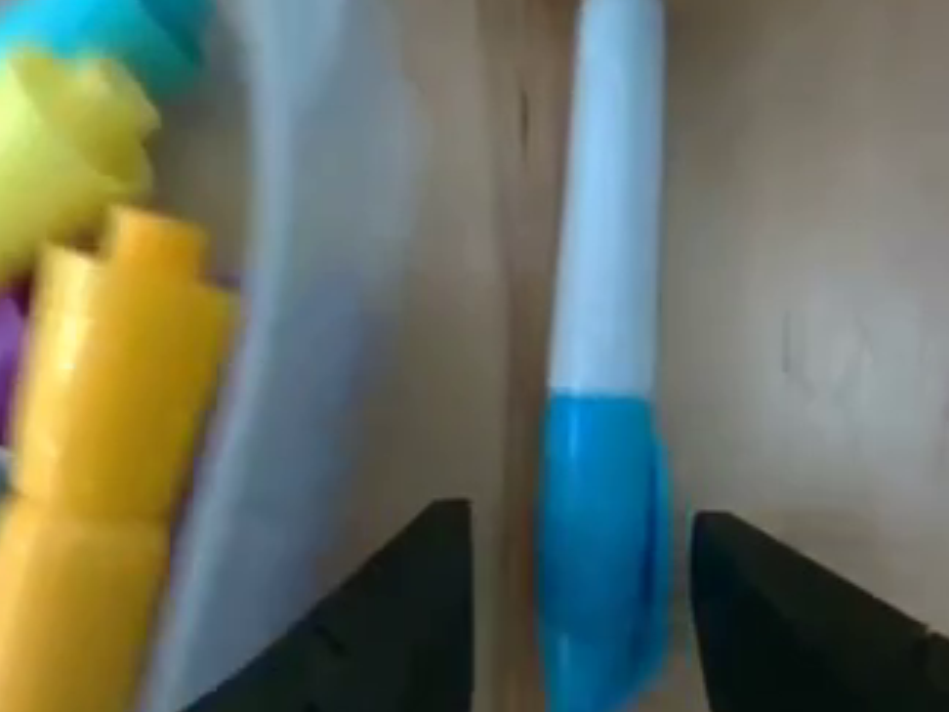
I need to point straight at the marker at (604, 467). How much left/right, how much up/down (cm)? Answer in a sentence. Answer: Lining the jaws up with the marker at (604, 467) requires a translation of 0.1 centimetres right and 1.1 centimetres up.
